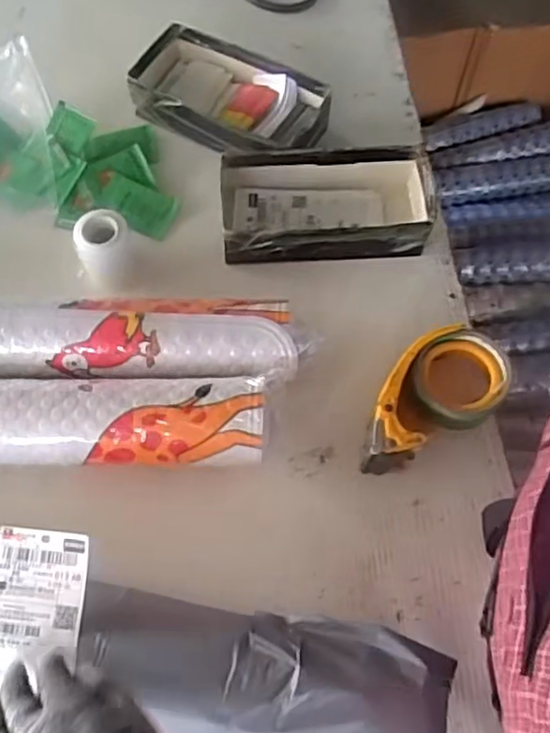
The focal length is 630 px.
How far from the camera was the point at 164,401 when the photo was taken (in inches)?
21.22

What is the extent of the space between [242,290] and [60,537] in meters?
0.350

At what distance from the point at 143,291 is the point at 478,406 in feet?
1.201

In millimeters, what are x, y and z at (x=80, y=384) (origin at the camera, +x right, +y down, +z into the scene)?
(-176, 20, 552)

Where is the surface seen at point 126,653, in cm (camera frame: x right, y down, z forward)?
(-10.9, 21.0, 43.8)

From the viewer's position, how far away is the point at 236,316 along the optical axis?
587 mm

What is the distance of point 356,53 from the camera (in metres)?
0.855

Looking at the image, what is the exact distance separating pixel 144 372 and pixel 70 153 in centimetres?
31.1

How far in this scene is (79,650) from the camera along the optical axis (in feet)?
1.422

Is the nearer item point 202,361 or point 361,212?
point 202,361

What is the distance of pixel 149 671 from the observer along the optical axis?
1.424 feet

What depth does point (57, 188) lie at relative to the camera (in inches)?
28.21

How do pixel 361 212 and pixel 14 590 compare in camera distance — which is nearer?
pixel 14 590

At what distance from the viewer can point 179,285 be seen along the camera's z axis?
27.77 inches

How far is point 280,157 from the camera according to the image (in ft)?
2.318

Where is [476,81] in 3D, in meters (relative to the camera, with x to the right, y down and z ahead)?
(0.392, -0.559, 1.343)

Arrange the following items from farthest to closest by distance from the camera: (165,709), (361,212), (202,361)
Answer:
1. (361,212)
2. (202,361)
3. (165,709)

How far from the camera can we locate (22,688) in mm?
391

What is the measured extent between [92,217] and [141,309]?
12.2cm

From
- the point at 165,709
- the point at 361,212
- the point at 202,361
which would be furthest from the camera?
the point at 361,212

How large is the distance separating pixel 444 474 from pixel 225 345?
23.8 cm

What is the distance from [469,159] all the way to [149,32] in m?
0.681
